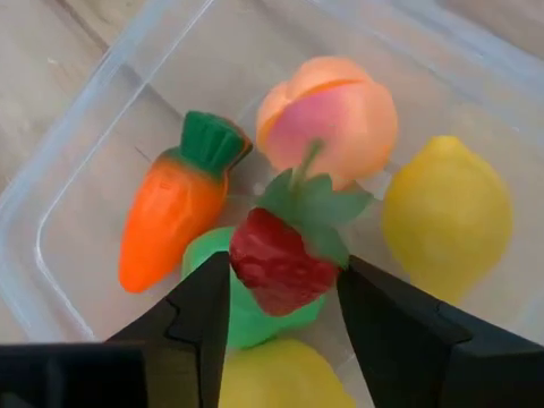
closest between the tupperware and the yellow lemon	the yellow lemon
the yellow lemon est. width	4.6 centimetres
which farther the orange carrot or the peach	the orange carrot
